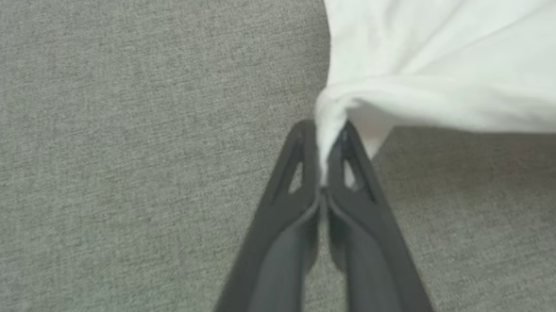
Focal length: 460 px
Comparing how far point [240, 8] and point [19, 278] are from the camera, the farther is point [240, 8].
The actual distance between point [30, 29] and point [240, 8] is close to 9.3 centimetres.
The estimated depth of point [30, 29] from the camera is 20.2 centimetres.
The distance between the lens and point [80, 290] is 15.8 centimetres.
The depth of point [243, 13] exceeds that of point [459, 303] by 4.6 centimetres.
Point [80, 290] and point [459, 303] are 12.2 centimetres apart.
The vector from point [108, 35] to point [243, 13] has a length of 5.8 centimetres.
